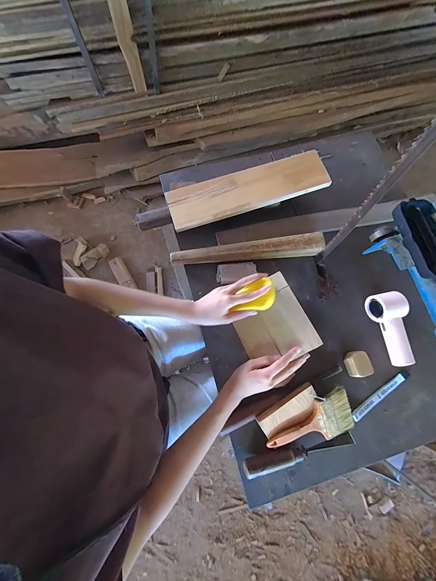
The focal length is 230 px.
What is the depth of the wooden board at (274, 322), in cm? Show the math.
Edges: (271, 275), (315, 349)
Real size across the view ≈ 18.0 cm
Size in the image = sqrt((315 - 271)^2 + (349 - 275)^2) = 86 px
Distance = focal length * real size / size in the image = 230 * 18.0 / 86 = 48.1 cm
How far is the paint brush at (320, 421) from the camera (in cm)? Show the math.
Edges: (266, 446), (350, 407)
Real size across the view ≈ 19.0 cm
Size in the image = sqrt((350 - 266)^2 + (446 - 407)^2) = 93 px
Distance = focal length * real size / size in the image = 230 * 19.0 / 93 = 47.0 cm
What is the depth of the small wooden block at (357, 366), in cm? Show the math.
Edges: (344, 364), (372, 364)
Real size across the view ≈ 6.1 cm
Size in the image = 372 - 344 = 28 px
Distance = focal length * real size / size in the image = 230 * 6.1 / 28 = 50.1 cm
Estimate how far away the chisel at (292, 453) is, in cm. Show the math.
Edges: (243, 470), (351, 436)
Real size across the view ≈ 22.5 cm
Size in the image = sqrt((351 - 243)^2 + (470 - 436)^2) = 113 px
Distance = focal length * real size / size in the image = 230 * 22.5 / 113 = 45.8 cm
